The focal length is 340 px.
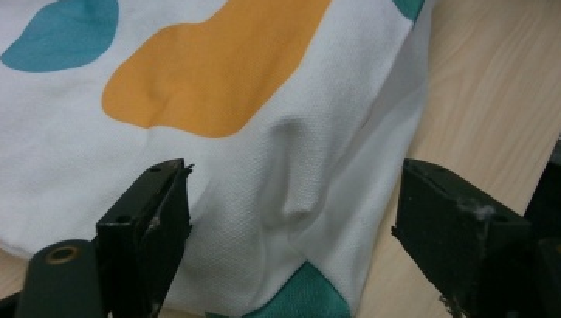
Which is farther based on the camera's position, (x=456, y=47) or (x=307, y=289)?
(x=456, y=47)

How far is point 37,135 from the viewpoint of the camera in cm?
18.0

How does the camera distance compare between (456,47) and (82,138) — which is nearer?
(82,138)

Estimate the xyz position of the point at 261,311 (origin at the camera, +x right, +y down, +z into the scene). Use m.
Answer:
(-0.008, 0.060, 0.132)

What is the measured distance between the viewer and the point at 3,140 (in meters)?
0.18

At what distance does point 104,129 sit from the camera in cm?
18.3

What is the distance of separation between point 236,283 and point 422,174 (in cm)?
7.8

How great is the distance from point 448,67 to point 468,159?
79 mm

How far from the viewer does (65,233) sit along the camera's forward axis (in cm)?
15.1

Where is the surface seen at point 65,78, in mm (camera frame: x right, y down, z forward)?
(-135, -51, 204)

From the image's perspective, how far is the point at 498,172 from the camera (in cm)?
18.4

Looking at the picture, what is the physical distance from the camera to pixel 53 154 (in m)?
0.17

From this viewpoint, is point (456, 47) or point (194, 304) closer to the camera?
point (194, 304)

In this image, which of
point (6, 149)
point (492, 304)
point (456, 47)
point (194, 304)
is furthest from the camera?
point (456, 47)

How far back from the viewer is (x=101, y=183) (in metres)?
0.17

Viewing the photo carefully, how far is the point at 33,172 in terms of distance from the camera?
0.17 m

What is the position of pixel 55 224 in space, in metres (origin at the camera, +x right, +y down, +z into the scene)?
(-0.107, 0.031, 0.154)

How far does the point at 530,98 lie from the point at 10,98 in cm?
32.3

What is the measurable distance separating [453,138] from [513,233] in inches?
5.58

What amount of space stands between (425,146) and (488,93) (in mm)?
72

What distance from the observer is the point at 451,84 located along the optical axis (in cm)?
22.4

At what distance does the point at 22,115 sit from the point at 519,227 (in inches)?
9.11

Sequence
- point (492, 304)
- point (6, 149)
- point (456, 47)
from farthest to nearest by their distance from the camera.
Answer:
point (456, 47), point (6, 149), point (492, 304)
